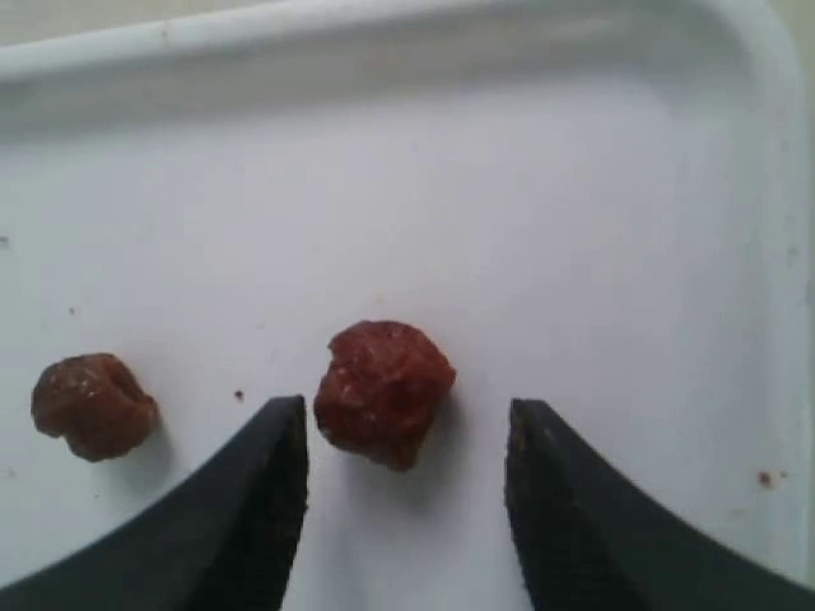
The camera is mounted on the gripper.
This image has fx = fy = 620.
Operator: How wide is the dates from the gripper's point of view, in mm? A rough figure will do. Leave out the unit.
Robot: 23
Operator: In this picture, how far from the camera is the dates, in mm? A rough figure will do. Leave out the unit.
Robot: 118
